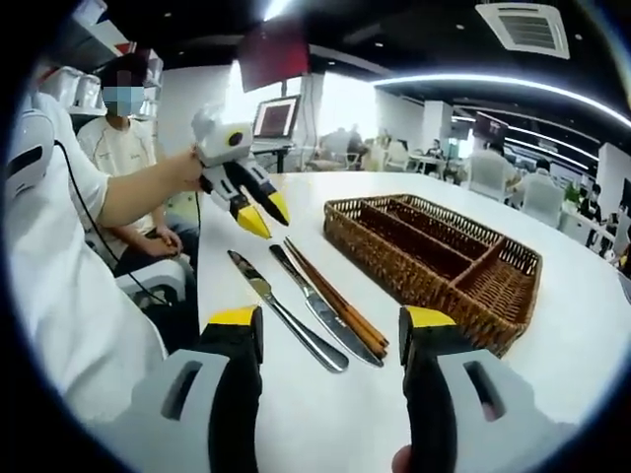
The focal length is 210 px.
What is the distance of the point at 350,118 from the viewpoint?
4.515m

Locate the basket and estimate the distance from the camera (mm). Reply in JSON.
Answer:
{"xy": [434, 258], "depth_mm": 267}

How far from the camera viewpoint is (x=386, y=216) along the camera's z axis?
0.345 metres

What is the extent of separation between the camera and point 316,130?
425.5cm

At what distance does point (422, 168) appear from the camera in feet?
12.251

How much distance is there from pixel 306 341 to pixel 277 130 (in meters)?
0.926

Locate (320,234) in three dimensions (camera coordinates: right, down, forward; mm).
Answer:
(-12, 23, 361)

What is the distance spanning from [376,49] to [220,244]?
431.2 cm

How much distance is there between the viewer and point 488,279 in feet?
0.792

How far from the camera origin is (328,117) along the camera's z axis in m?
4.281

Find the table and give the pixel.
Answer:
[582, 365]

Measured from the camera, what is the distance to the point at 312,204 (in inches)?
19.87

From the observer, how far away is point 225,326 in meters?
0.081

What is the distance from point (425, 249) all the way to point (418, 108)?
20.696 ft

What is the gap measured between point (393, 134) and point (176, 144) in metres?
5.052

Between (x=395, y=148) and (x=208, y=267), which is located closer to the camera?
(x=208, y=267)

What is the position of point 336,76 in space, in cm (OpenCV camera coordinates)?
(19.7, -329.7, 397.1)

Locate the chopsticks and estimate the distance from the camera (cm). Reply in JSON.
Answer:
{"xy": [337, 299], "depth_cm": 21.6}

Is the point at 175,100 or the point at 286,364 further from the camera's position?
the point at 175,100

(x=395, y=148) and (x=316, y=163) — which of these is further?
(x=395, y=148)
